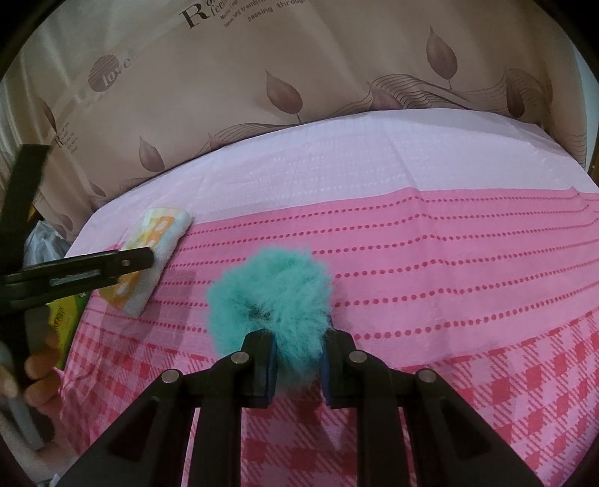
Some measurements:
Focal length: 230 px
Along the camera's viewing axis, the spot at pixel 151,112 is 30.8 cm out.
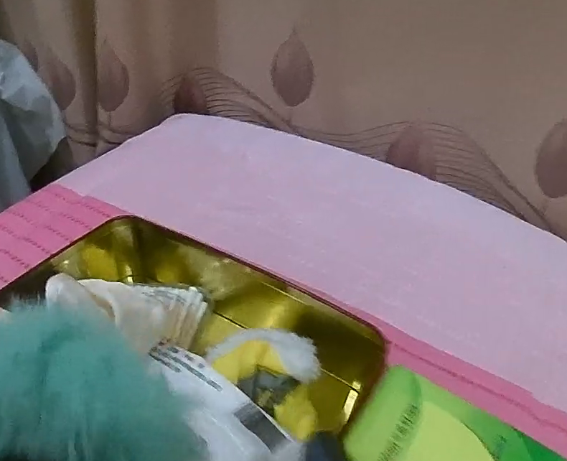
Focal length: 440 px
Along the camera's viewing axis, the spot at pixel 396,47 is 38.1 cm out.
